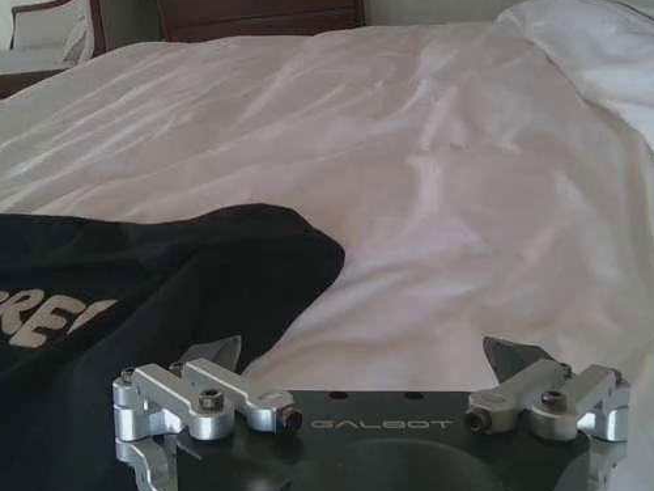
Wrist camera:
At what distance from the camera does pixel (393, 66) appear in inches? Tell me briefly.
37.2 inches from the camera.
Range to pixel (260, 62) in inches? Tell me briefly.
Close to 43.3 inches.
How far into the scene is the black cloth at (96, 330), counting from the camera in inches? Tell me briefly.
Close to 14.2 inches.
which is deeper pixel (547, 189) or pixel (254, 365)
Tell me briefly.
Pixel (547, 189) is further away.
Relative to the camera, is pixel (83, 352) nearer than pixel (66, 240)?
yes
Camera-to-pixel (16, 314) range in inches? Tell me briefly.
Around 16.5 inches.
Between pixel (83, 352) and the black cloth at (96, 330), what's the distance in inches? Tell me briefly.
Straight line: 0.8 inches.
